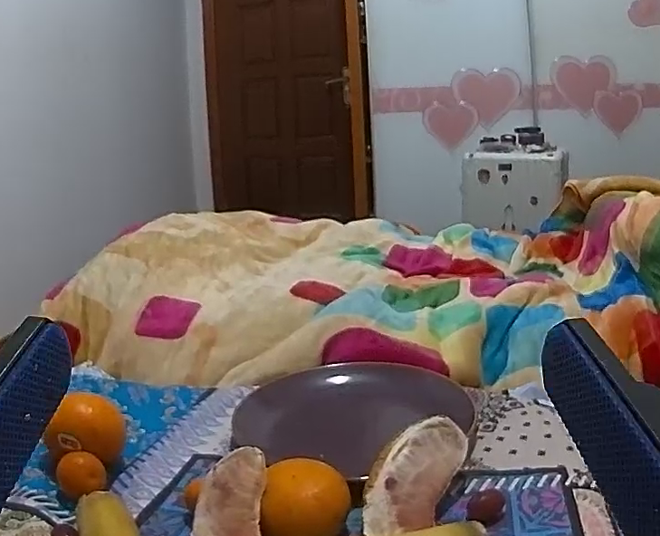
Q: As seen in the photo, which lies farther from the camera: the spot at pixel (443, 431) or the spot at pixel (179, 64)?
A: spot at pixel (179, 64)
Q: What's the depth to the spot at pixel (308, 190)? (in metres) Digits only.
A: 2.95
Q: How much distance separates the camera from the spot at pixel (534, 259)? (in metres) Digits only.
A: 1.14
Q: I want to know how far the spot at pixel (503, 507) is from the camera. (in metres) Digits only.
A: 0.33
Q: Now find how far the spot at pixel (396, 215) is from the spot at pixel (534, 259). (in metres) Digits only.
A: 1.18
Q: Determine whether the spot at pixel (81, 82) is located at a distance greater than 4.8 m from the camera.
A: No
